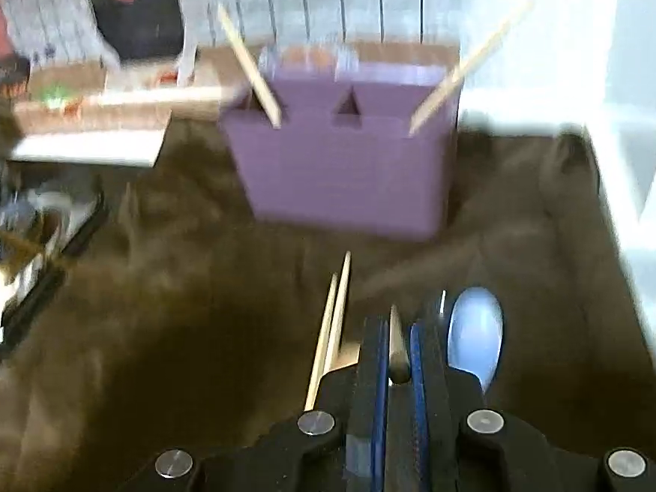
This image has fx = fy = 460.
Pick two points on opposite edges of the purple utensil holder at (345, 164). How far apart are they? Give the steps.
Actual size ≈ 12.9 cm
Edge pixels: (327, 227), (342, 77)
Size in pixels = sqrt((342 - 327)^2 + (227 - 77)^2) = 151 px
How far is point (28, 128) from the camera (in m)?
0.62
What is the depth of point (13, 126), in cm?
62.4
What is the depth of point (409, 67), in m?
0.46
